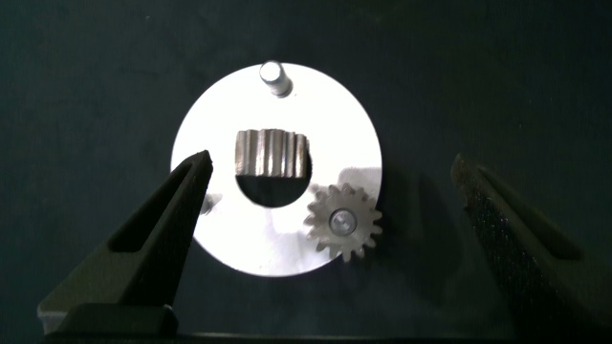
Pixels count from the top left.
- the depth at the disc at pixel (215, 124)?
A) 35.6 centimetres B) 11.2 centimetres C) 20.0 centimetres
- C
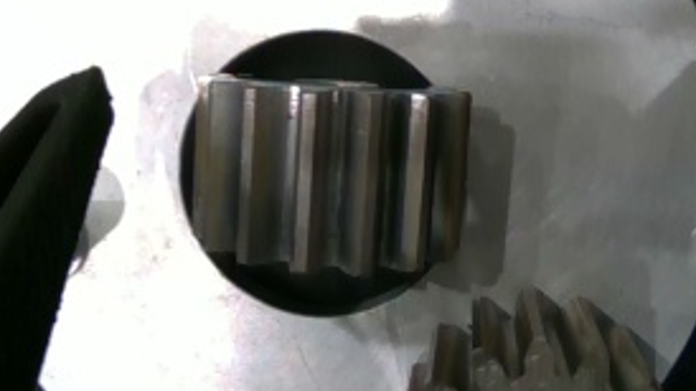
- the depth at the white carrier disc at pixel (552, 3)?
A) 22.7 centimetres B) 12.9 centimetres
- B
